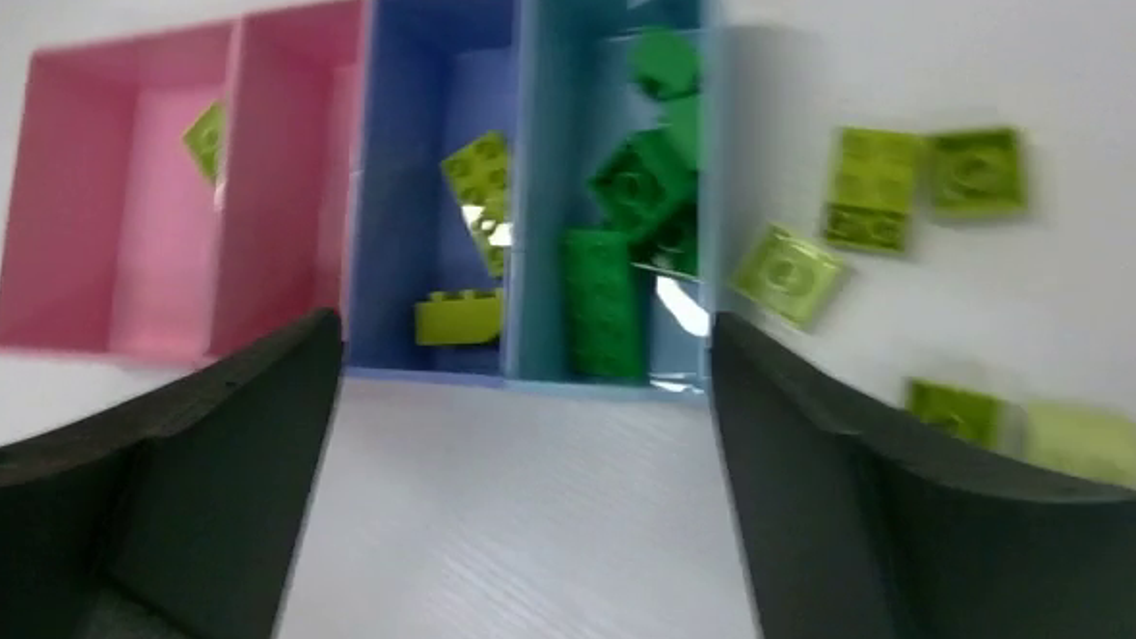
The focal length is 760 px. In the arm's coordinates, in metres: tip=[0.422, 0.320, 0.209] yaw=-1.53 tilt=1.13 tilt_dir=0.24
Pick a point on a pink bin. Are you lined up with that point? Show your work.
Pink bin: at (141, 261)
Spot straight below the gripper: (713, 367)
Offset right in the image ≈ -0.335 m
Offset up in the image ≈ 0.066 m
Image right, in the arm's axes = (cos(yaw), sin(yaw)) = (cos(-1.53), sin(-1.53)) = (0.041, -0.999)
Image up, in the arm's axes = (-sin(yaw), cos(yaw)) = (0.999, 0.041)
Move = offset right × image right + offset up × image up = -0.335 × (0.041, -0.999) + 0.066 × (0.999, 0.041) = (0.052, 0.337) m
New position = tip + move = (0.422, 0.320) + (0.052, 0.337) = (0.474, 0.657) m
Length of the move = √(0.052² + 0.337²) = 0.341 m
Lined up (within 0.02 m)? 0.341 ≥ 0.02, so no
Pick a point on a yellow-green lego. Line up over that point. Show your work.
Yellow-green lego: at (454, 319)
Spot straight below the gripper: (713, 367)
Offset right in the image ≈ -0.105 m
Offset up in the image ≈ 0.021 m
Image right, in the arm's axes = (cos(yaw), sin(yaw)) = (cos(-1.53), sin(-1.53)) = (0.041, -0.999)
Image up, in the arm's axes = (-sin(yaw), cos(yaw)) = (0.999, 0.041)
Move = offset right × image right + offset up × image up = -0.105 × (0.041, -0.999) + 0.021 × (0.999, 0.041) = (0.017, 0.106) m
New position = tip + move = (0.422, 0.320) + (0.017, 0.106) = (0.439, 0.426) m
Length of the move = √(0.017² + 0.106²) = 0.107 m
Lined up already (within 0.02 m)? 0.107 ≥ 0.02, so no
